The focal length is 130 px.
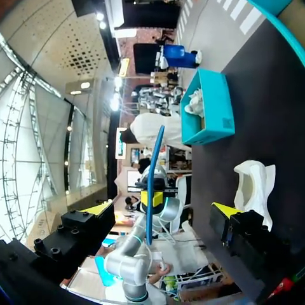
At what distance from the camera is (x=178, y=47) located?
233.9cm

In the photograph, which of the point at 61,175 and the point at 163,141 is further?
the point at 61,175

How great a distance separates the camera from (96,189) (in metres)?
6.98

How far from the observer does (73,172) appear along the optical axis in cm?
561.8

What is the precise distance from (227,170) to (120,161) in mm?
7325

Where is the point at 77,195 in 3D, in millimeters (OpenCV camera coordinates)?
(-3758, 2096, 5618)

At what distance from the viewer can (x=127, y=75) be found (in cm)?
577.6

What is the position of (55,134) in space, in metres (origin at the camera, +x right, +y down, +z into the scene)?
(-4.098, -0.757, 4.531)

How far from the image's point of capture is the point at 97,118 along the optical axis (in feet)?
21.16

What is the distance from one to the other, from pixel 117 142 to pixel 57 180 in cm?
386.5

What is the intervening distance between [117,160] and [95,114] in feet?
9.52

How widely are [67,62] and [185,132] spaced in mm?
7513

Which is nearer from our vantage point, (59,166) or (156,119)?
(156,119)

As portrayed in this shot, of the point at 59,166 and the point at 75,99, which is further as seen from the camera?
the point at 75,99

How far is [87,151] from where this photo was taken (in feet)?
21.58

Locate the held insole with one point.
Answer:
(150,182)

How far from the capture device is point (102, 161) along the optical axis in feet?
24.06

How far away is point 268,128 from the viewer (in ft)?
0.92
